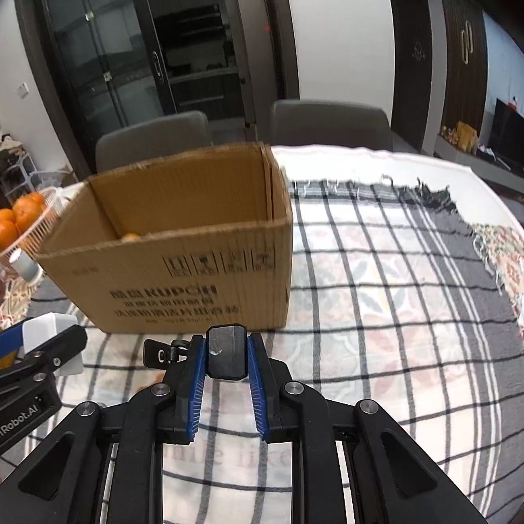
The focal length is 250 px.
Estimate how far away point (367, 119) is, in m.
0.52
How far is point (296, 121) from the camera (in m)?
0.56
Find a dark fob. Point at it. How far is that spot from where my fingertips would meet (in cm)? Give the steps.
Where the fingertips would meet: at (227, 346), depth ~ 12.9 cm
Dark fob: at (226, 352), depth ~ 11.2 cm
Ahead = object depth - fingertip depth = 11.2 - 12.9 = -1.7 cm
Right of the fingertips ~ 0.0 cm
Down from the fingertips ~ -0.2 cm
Distance = sqrt(ahead**2 + right**2 + down**2) = sqrt((-1.7)**2 + 0.0**2 + (-0.2)**2) = 1.7 cm
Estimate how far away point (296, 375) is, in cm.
23.5
